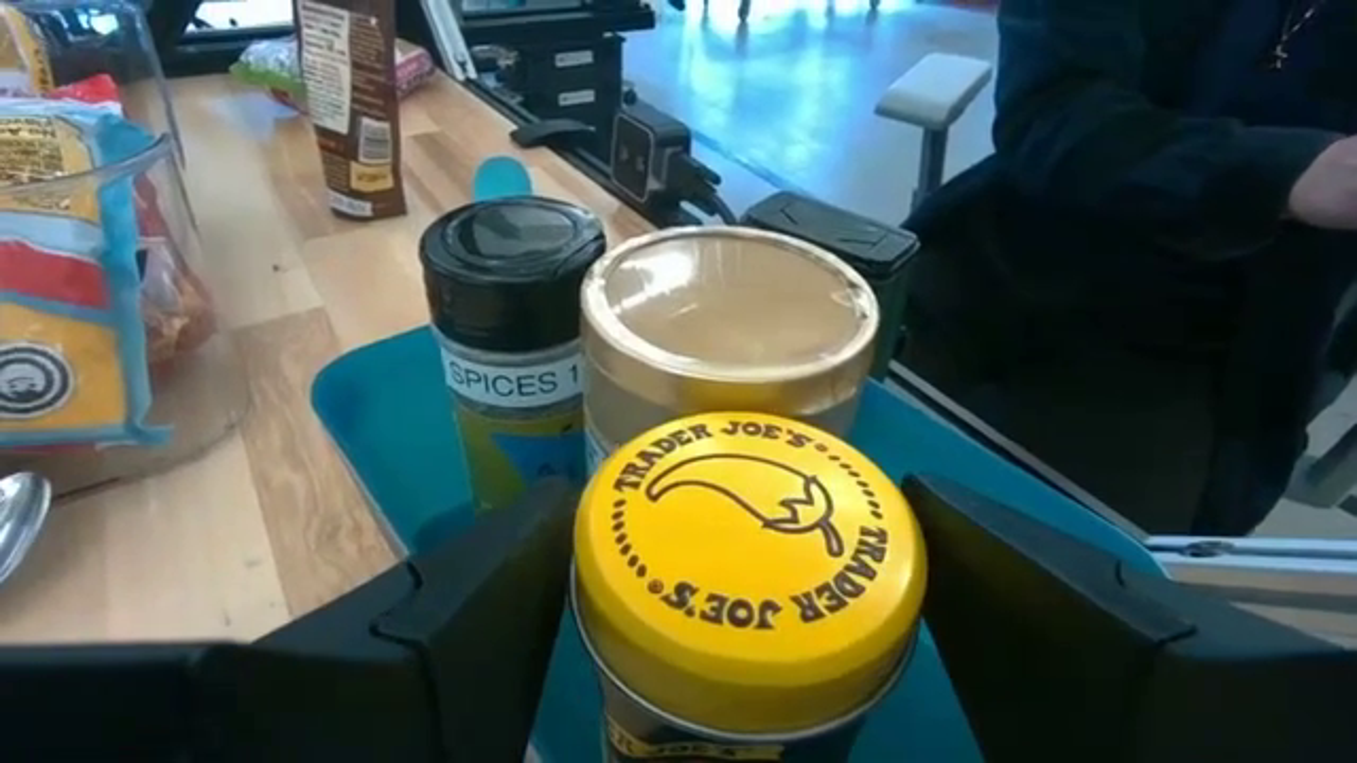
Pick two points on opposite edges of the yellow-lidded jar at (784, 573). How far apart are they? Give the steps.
Real span ≈ 4.3 cm
Opposite edges: (577, 573), (925, 573)
Span in the image = 925 - 577 = 348 px
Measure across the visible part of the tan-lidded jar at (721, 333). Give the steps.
Real span ≈ 5.5 cm
Opposite edges: (584, 343), (878, 323)
Span in the image = √((878 - 584)² + (343 - 323)²) = 295 px
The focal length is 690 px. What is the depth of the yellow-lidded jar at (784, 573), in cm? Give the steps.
Depth = focal length × real span / span in the image = 690 × 4.3 / 348 = 8.5 cm
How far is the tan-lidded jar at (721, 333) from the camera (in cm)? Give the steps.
Depth = focal length × real span / span in the image = 690 × 5.5 / 295 = 12.9 cm
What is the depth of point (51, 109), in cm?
22.5
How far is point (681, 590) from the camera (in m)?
0.082
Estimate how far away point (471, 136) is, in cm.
51.3
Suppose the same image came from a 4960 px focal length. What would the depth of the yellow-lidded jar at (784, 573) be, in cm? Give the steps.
Depth = focal length × real span / span in the image = 4960 × 4.3 / 348 = 61.3 cm
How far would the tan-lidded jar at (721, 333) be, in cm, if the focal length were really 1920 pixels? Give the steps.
Depth = focal length × real span / span in the image = 1920 × 5.5 / 295 = 35.8 cm
